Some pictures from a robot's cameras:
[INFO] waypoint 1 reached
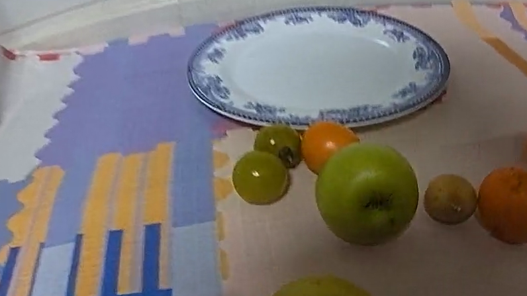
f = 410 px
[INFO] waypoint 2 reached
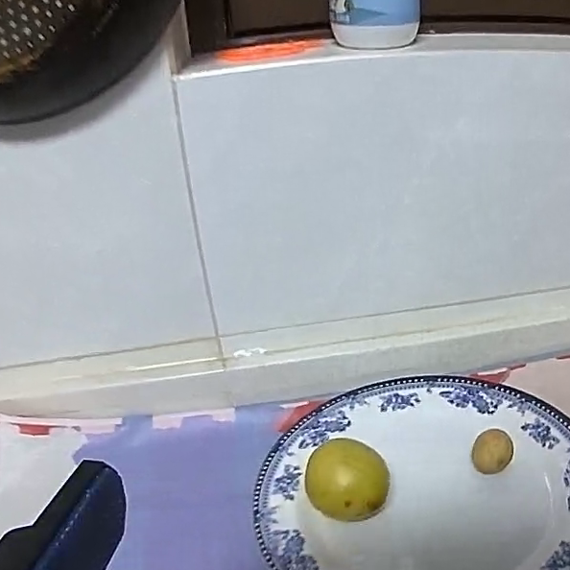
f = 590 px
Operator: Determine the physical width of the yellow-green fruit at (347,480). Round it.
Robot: roughly 0.05 m
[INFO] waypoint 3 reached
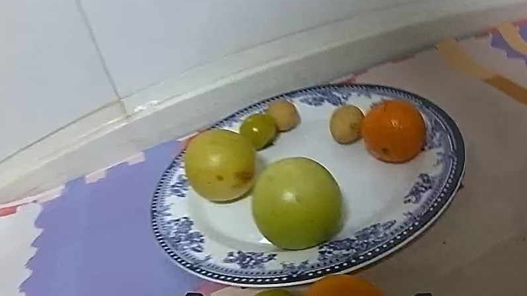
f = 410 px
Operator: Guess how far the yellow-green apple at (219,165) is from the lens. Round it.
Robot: roughly 0.25 m
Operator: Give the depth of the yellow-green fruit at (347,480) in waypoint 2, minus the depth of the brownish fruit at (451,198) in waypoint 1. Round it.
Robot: 0.12 m
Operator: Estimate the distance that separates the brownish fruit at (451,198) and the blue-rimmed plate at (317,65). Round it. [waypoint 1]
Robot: roughly 0.19 m
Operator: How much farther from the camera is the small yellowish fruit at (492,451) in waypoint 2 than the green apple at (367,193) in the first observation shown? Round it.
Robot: 0.18 m
